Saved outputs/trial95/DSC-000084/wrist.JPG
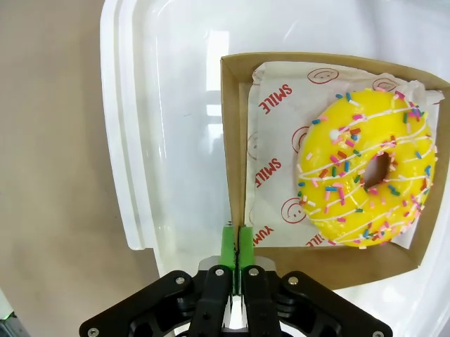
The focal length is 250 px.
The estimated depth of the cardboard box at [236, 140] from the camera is 142 millimeters.
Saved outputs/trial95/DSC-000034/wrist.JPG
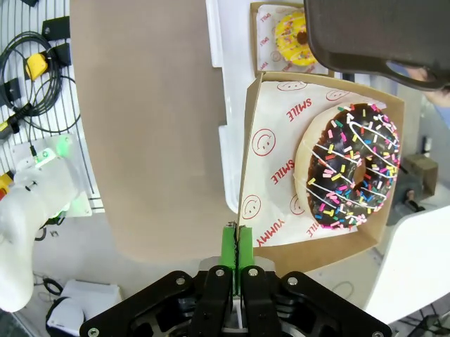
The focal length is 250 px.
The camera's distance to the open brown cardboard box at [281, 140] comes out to 168 millimeters.
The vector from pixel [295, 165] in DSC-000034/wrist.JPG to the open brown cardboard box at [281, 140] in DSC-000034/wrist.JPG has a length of 20 millimeters.
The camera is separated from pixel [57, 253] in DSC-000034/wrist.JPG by 1668 millimeters.
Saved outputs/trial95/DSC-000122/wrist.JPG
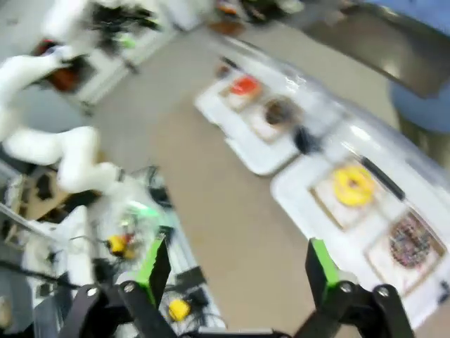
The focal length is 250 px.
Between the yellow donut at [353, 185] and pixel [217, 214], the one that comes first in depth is the yellow donut at [353, 185].
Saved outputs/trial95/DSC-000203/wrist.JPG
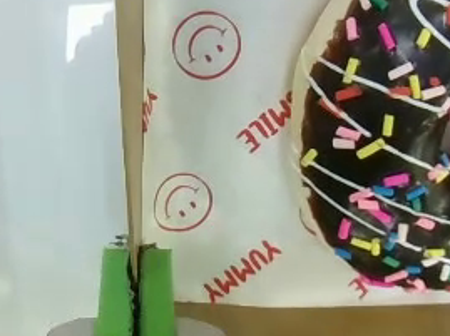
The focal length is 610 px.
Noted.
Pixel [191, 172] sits 161 millimeters from the camera.
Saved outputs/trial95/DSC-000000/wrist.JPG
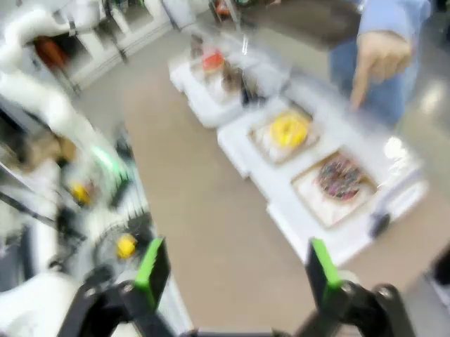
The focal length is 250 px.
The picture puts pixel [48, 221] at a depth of 628 millimeters.
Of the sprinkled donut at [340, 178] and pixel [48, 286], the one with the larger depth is the sprinkled donut at [340, 178].
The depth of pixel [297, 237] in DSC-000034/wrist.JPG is 200 millimeters.
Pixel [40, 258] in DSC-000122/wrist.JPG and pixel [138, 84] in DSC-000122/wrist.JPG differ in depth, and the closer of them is pixel [40, 258] in DSC-000122/wrist.JPG.
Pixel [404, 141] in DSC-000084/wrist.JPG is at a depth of 112 millimeters.
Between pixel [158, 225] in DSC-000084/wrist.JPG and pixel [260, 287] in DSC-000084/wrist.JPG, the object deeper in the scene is pixel [158, 225] in DSC-000084/wrist.JPG.
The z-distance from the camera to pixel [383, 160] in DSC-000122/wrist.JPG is 531 millimeters.
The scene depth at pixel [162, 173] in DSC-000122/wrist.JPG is 861 millimeters.
